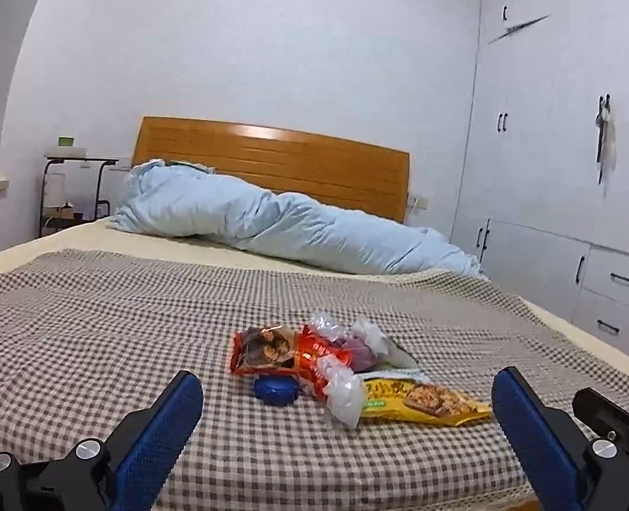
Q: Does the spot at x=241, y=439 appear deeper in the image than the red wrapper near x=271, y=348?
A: No.
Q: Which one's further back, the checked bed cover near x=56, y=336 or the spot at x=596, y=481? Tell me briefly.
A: The checked bed cover near x=56, y=336 is farther.
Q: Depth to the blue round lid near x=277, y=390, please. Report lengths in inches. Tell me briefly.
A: Looks like 15.6 in.
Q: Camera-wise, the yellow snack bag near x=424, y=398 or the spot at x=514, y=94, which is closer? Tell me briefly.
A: The yellow snack bag near x=424, y=398 is closer to the camera.
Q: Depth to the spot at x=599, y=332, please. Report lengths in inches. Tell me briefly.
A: 45.3 in from the camera.
